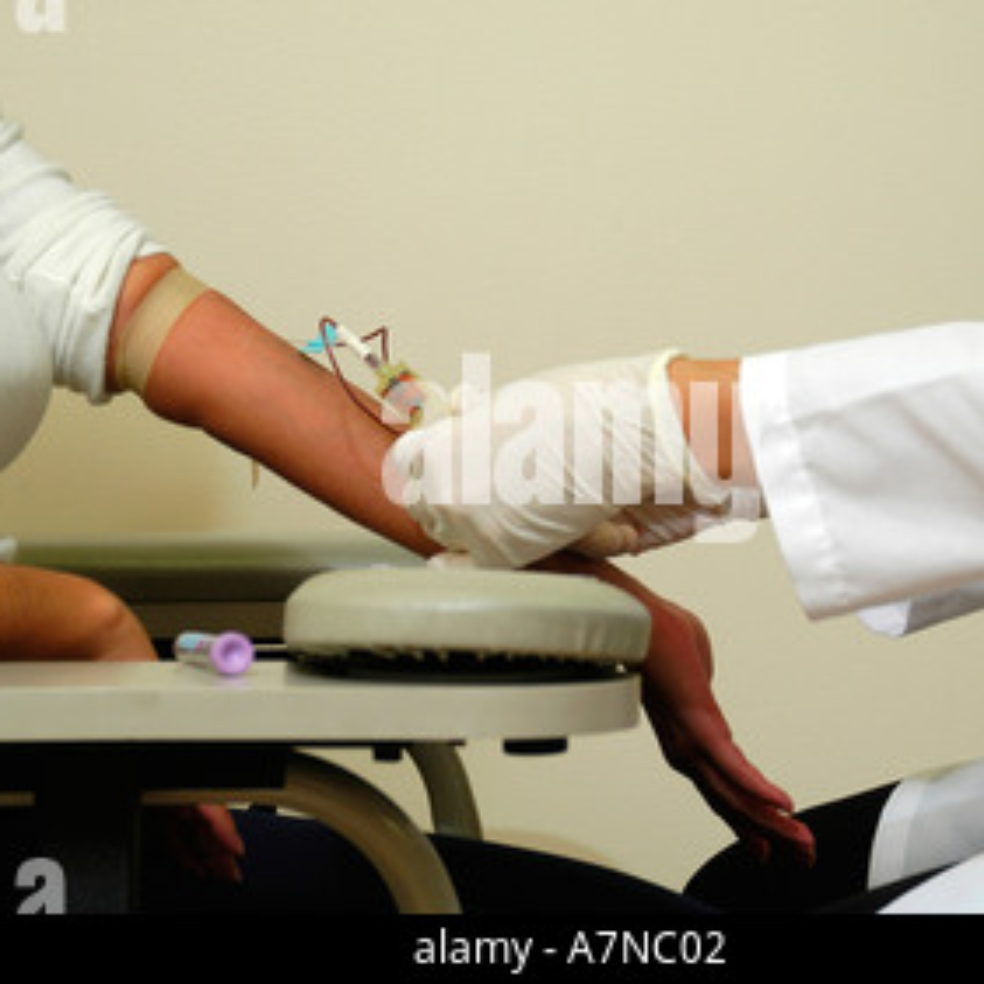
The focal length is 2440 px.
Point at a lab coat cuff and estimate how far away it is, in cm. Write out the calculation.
Pixel: (789, 484)
Edge pixels: (754, 358), (828, 614)
Apparent span = √((828 − 754)² + (614 − 358)²) = 266 px
Actual span ≈ 11.4 cm
Distance from the camera = focal length × actual span / apparent span = 2440 × 11.4 / 266 = 104.6 cm
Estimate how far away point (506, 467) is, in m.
1.133
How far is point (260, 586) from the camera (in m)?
1.386
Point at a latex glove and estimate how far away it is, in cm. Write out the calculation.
Pixel: (562, 467)
Edge pixels: (386, 481), (754, 499)
Apparent span = √((754 − 386)² + (499 − 481)²) = 368 px
Actual span ≈ 17.0 cm
Distance from the camera = focal length × actual span / apparent span = 2440 × 17.0 / 368 = 112.7 cm
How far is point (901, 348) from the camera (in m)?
1.042
